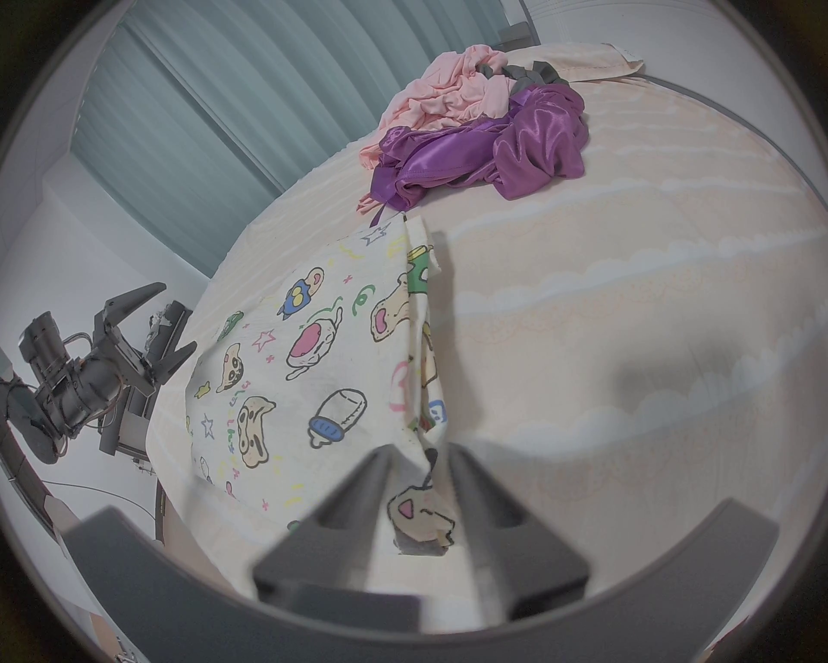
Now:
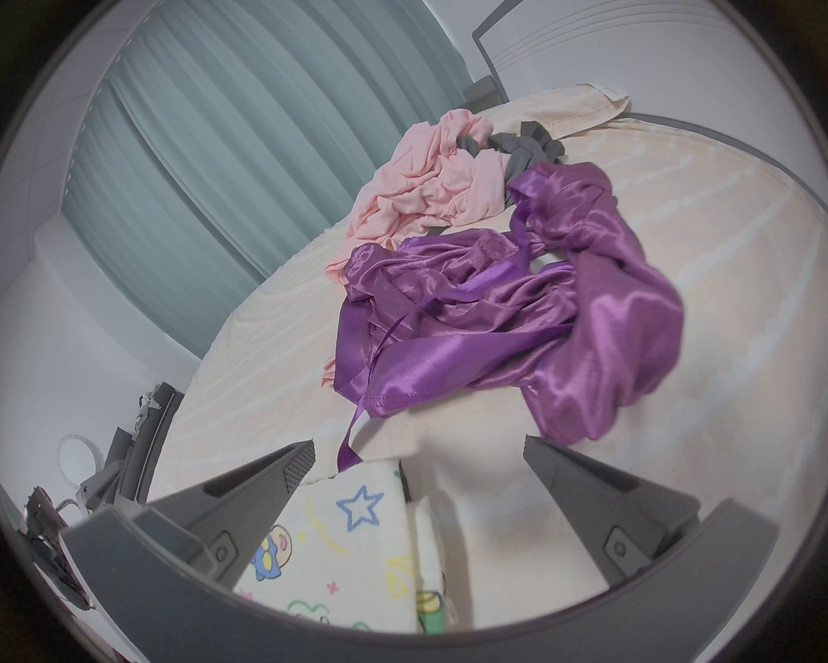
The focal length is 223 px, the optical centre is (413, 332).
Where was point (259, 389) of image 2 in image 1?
[293, 241]
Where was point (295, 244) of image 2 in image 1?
[313, 158]
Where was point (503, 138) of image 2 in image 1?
[513, 68]
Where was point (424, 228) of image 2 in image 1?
[443, 126]
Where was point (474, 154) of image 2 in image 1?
[488, 77]
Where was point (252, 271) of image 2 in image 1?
[269, 185]
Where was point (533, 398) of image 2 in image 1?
[497, 182]
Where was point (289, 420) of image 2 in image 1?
[325, 240]
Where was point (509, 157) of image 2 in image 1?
[515, 82]
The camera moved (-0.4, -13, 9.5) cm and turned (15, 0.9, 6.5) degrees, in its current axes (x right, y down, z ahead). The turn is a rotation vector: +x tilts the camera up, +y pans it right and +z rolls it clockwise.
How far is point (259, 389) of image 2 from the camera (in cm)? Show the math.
In image 1: (293, 241)
Lens distortion: too large to triangulate
Depth ≈ 30.0 cm
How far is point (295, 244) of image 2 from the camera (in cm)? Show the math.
In image 1: (313, 158)
Lens distortion: too large to triangulate
Depth ≈ 126.3 cm
